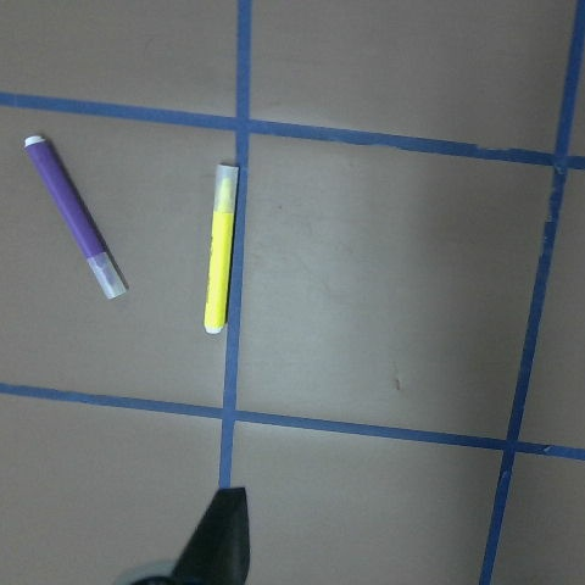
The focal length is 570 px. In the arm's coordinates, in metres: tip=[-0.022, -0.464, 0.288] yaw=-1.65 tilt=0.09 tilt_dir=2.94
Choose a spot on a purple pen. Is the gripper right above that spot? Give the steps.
Purple pen: at (40, 149)
Going straight down, the gripper lands at: (394, 291)
Gap right in the picture ≈ -0.260 m
Gap up in the picture ≈ 0.117 m
Picture right, in the arm's axes = (cos(yaw), sin(yaw)) = (cos(-1.65), sin(-1.65)) = (-0.079, -0.997)
Picture up, in the arm's axes = (-sin(yaw), cos(yaw)) = (0.997, -0.079)
Move = gap right × picture right + gap up × picture up = -0.260 × (-0.079, -0.997) + 0.117 × (0.997, -0.079) = (0.137, 0.250) m
Target = tip + move = (-0.022, -0.464) + (0.137, 0.250) = (0.115, -0.214) m
Distance to move = √(0.137² + 0.250²) = 0.285 m
Lined up (within 0.02 m)? 0.285 ≥ 0.02, so no
